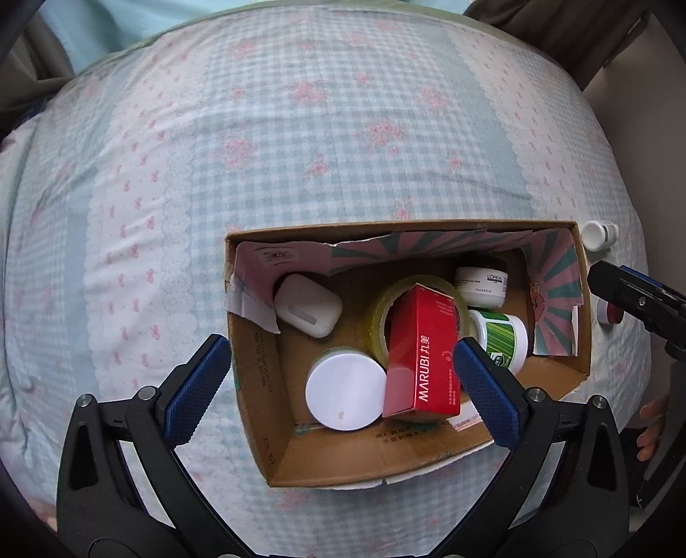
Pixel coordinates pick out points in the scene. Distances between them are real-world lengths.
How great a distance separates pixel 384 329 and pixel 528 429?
17.2 centimetres

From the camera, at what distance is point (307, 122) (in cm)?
27.2

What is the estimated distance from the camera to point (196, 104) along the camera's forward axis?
0.867 ft

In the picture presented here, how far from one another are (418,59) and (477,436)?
1.573 feet

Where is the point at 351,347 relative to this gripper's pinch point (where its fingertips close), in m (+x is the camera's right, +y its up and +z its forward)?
(0.008, -0.042, 0.101)

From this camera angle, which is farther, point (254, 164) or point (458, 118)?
point (458, 118)

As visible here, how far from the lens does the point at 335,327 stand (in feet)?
0.775

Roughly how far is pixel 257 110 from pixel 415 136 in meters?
0.193

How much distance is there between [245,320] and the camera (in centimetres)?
15.9

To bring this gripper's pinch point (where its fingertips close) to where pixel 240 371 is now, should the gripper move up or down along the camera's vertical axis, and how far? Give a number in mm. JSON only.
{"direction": "down", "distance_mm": 30}

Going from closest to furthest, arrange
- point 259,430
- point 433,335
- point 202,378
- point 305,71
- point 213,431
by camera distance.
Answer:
point 202,378 < point 259,430 < point 433,335 < point 213,431 < point 305,71

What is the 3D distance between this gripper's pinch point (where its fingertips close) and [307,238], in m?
0.064

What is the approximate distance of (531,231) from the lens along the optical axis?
7.43 inches

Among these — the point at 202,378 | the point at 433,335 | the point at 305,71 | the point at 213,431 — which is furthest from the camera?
the point at 305,71

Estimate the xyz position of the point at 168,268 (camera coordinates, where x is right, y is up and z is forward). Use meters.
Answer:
(-0.181, -0.005, 0.232)

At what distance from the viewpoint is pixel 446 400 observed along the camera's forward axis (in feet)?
0.497

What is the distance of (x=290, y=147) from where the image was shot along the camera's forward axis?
26.5cm

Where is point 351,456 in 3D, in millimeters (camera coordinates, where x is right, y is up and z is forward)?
(7, -144, 159)

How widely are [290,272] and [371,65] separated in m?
0.309

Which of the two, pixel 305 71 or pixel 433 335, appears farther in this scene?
pixel 305 71

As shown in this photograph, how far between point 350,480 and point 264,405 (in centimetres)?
8.1

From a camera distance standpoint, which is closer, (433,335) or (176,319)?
(433,335)

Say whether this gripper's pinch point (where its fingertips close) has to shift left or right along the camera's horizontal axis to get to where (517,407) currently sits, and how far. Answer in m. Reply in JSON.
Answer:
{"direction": "right", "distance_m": 0.051}

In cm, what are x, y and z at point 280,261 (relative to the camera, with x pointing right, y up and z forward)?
(-4.8, 0.1, 20.0)

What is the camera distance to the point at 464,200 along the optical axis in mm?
278

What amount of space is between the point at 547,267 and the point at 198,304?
0.374 metres

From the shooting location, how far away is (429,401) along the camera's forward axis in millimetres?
148
